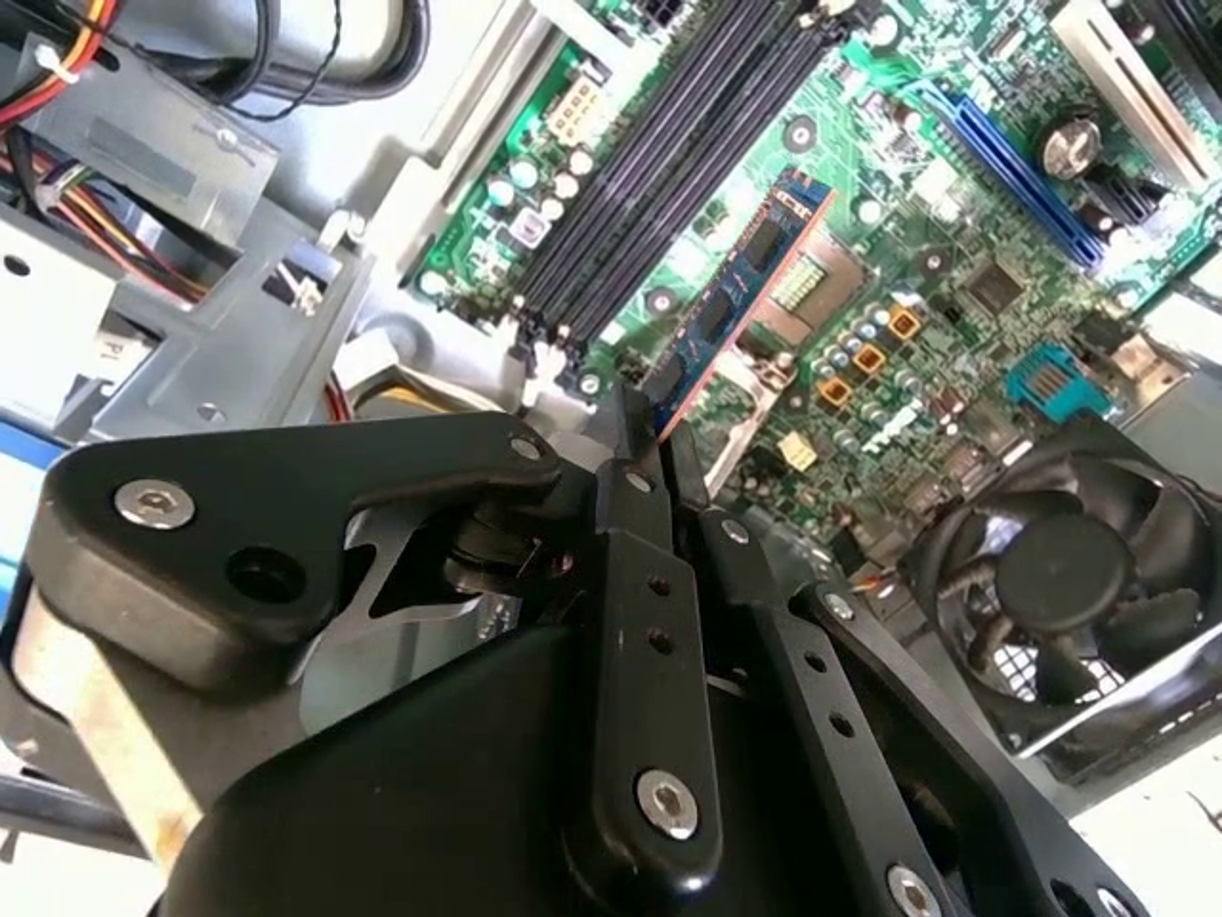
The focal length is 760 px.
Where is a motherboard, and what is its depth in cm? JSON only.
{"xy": [1016, 157], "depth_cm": 26.4}
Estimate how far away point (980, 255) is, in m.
0.29
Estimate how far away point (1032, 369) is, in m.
0.31
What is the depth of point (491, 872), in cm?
5.8
